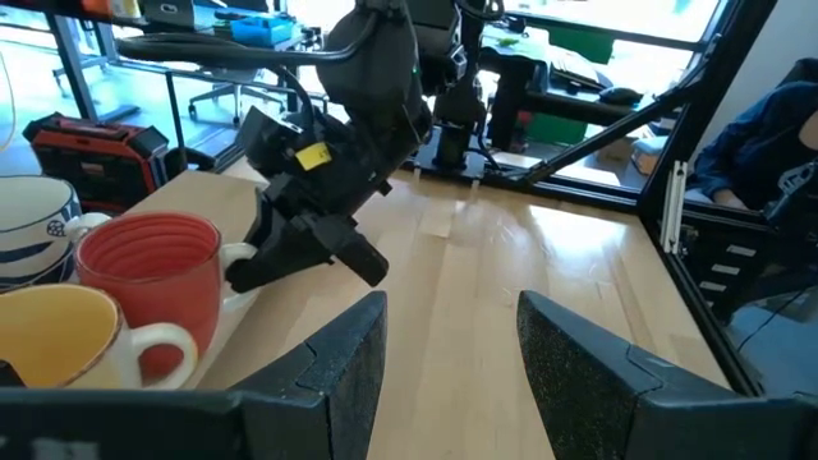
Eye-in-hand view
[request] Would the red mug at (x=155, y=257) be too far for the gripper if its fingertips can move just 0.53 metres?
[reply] no
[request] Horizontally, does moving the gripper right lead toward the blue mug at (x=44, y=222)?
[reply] no
